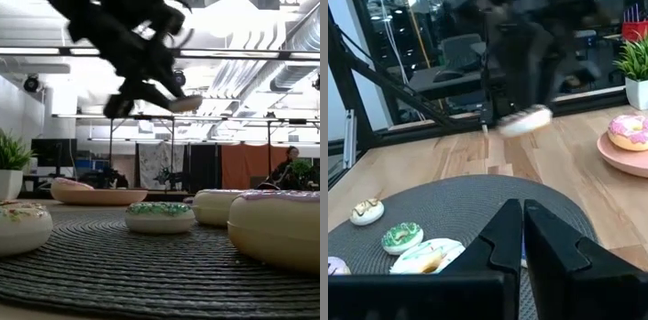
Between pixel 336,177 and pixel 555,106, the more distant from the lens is pixel 555,106.
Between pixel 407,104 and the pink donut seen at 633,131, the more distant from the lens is pixel 407,104.
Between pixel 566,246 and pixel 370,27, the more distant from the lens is pixel 370,27.
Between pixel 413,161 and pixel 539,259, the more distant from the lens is pixel 413,161.
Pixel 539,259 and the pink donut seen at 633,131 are 46.5 centimetres apart.
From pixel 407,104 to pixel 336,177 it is 25.0 centimetres.
